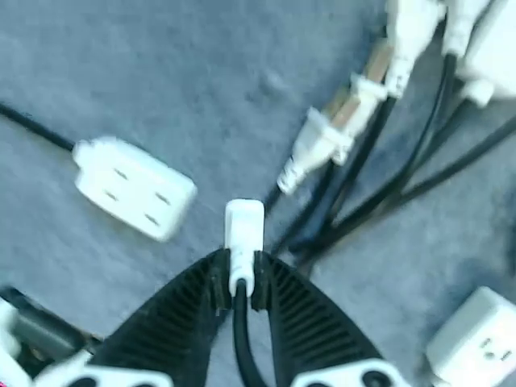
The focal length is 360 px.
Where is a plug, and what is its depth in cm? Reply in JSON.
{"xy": [146, 193], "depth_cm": 17.6}
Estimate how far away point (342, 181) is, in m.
0.18
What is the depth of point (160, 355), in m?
0.08
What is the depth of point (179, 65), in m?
0.18
